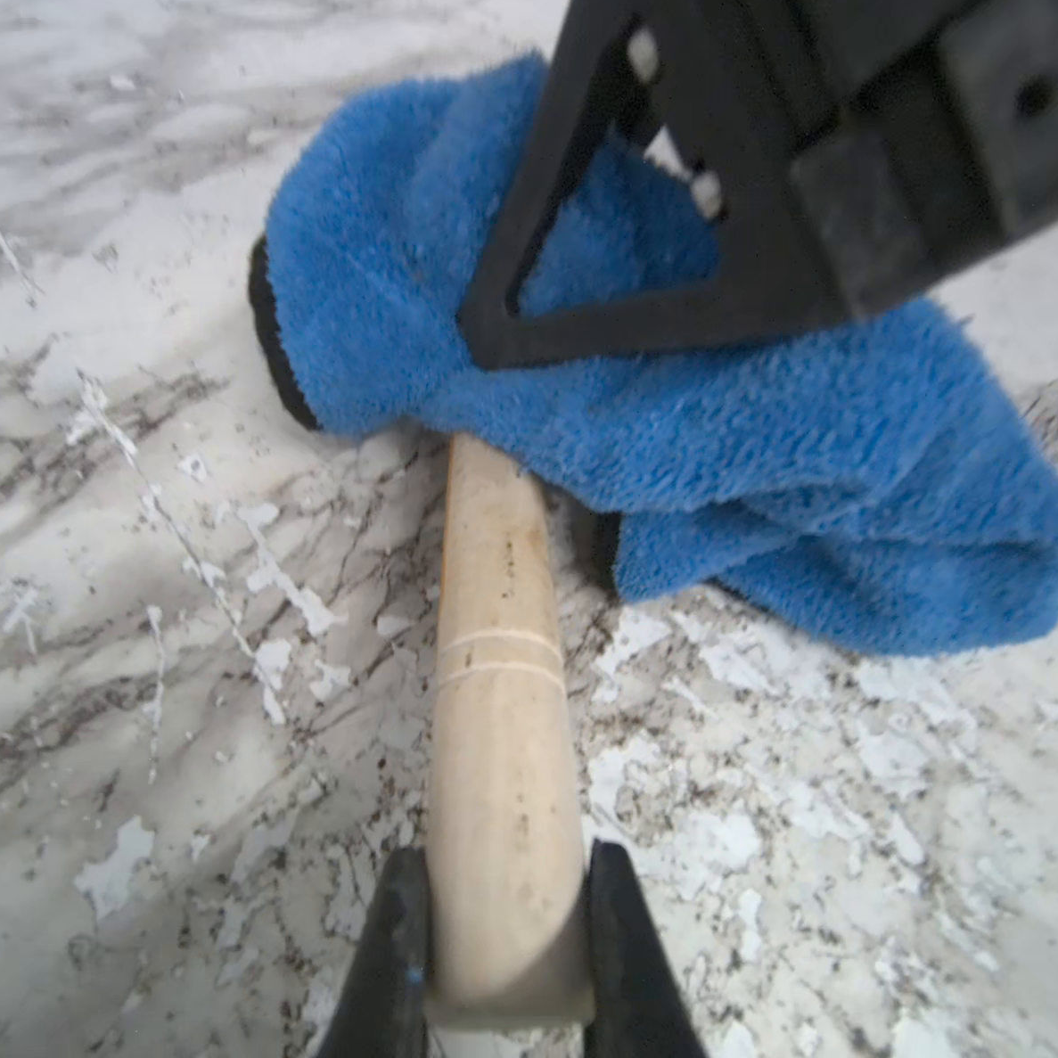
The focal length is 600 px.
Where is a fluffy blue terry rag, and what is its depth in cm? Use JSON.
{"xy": [824, 469], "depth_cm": 10.1}
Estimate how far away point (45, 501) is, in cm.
16.1
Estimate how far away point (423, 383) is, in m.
0.133
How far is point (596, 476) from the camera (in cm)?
11.6
